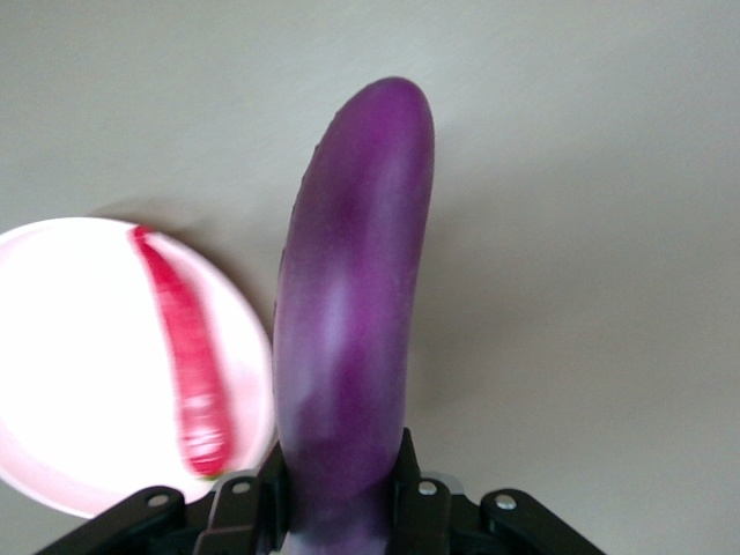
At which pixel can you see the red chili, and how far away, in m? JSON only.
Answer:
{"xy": [190, 369], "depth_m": 0.268}

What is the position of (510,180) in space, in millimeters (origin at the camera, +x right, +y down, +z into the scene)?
(78, -58, 254)

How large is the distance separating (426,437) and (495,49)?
0.238 meters

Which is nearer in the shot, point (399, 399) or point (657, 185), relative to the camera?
point (399, 399)

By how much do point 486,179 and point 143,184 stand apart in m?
0.197

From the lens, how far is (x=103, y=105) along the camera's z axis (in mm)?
248

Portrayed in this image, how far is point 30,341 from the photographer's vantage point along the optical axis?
27.7 cm

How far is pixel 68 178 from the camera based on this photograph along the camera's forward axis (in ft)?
0.849

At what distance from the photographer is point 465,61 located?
0.782 feet

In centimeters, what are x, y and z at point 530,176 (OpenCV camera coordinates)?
(8.9, -6.0, 25.3)

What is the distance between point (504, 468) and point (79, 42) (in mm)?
363

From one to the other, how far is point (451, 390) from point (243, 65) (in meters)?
0.228

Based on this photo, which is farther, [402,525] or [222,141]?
[222,141]

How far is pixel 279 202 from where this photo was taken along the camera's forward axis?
26.0 cm

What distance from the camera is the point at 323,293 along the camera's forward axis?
0.330 feet

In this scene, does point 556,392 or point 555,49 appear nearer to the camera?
point 555,49

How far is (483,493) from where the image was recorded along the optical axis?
310 millimetres

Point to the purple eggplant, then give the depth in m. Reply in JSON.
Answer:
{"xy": [348, 313], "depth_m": 0.100}

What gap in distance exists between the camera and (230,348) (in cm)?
27.6
